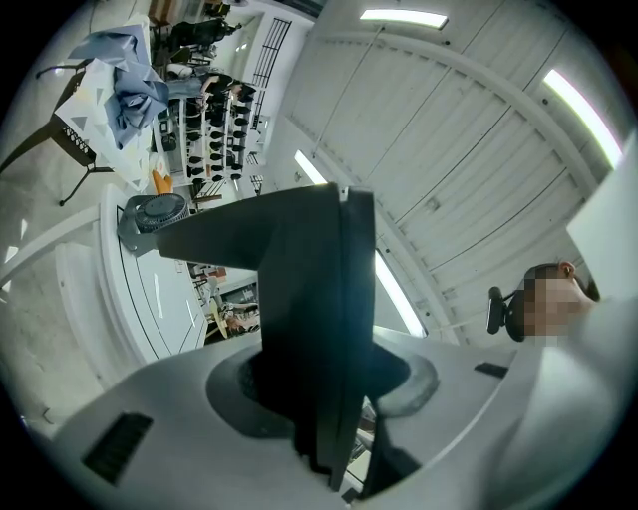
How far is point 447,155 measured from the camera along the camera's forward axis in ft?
3.677

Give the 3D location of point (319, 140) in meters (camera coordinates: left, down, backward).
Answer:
(0.005, -2.002, -2.285)

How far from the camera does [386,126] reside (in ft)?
4.908

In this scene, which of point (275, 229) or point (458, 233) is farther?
point (458, 233)

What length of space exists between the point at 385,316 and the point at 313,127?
379.4 centimetres

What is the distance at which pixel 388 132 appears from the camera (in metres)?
1.516

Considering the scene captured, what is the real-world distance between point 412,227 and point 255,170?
4180mm

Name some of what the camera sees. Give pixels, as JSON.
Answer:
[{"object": "telephone", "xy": [298, 299]}]

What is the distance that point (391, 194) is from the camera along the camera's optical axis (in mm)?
1784

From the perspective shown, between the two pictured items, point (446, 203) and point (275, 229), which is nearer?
point (275, 229)

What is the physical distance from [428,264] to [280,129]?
4294 mm

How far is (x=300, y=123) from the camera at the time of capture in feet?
8.838

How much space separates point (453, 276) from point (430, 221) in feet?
2.287

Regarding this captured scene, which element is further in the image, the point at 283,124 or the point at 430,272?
the point at 283,124

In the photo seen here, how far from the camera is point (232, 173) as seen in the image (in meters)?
3.033

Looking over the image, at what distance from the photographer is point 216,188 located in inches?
236.84

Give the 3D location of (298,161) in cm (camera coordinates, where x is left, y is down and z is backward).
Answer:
(38.8, -170.5, -249.8)

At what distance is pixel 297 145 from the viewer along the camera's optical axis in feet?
9.781
